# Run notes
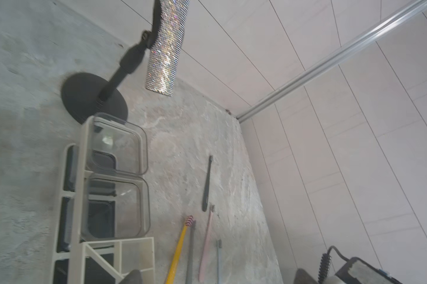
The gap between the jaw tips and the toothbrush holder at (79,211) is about 191mm.
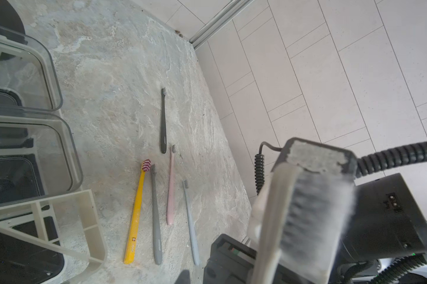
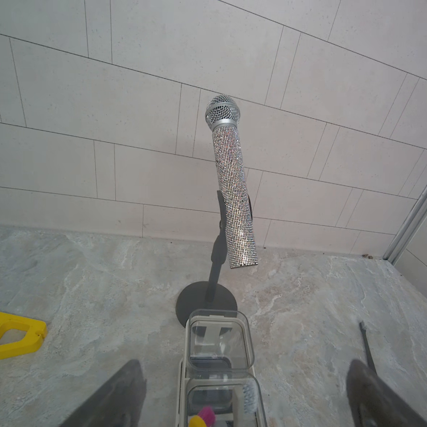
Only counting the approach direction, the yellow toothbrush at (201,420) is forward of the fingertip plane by 21mm.
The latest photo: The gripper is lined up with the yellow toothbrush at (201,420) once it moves 26mm left and 77mm down.
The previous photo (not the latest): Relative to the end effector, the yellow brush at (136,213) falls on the left.
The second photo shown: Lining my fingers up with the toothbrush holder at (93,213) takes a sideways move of 122mm left.
